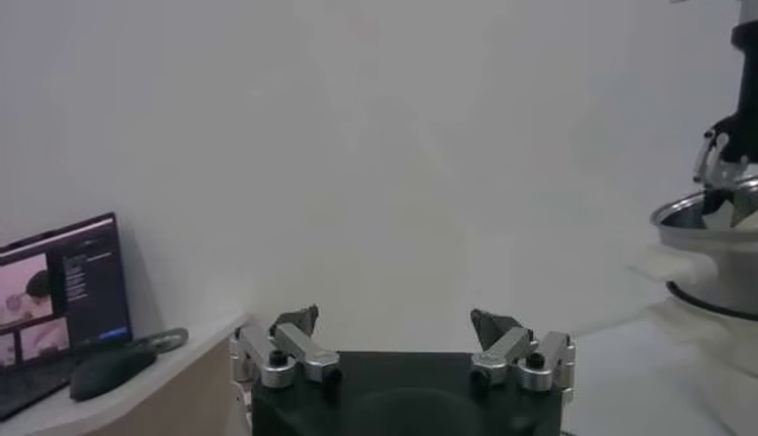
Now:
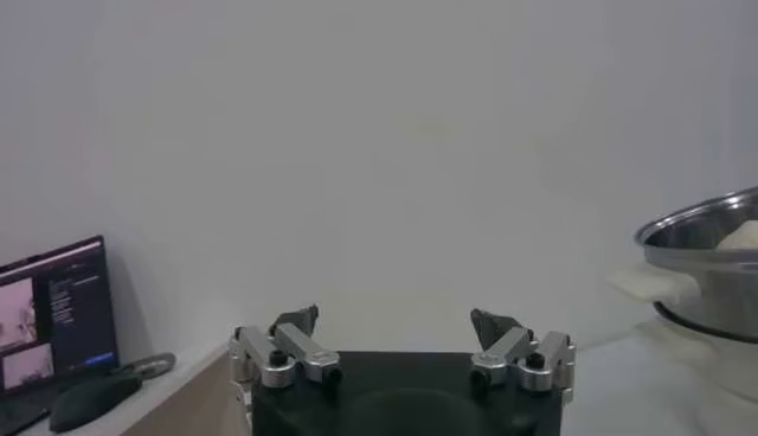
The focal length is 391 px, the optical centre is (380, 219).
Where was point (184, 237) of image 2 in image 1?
[195, 215]
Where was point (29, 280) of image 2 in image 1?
[42, 255]
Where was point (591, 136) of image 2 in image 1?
[606, 118]
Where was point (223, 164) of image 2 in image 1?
[233, 142]
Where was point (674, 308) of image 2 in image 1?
[688, 289]
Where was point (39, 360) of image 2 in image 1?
[55, 333]
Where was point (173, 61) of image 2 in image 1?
[183, 37]
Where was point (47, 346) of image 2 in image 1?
[63, 320]
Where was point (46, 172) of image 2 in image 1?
[58, 149]
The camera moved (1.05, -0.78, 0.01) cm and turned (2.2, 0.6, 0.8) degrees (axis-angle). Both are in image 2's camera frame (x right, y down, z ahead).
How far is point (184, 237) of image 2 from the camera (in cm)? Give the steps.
Match in image 1: (195, 215)
Lens distortion: small
Without the rotation = (195, 215) rotated by (-2.2, -0.6, -0.8) degrees = (190, 233)
Parallax in x = 190 − 184 = 6 px, too small to triangulate
Depth by eye ≈ 73.8 cm
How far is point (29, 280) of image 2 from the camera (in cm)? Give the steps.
Match in image 1: (42, 255)
Lens distortion: small
Without the rotation = (42, 255) rotated by (-2.2, -0.6, -0.8) degrees = (34, 275)
Parallax in x = 34 − 29 = 5 px, too small to triangulate
Depth by eye ≈ 74.3 cm
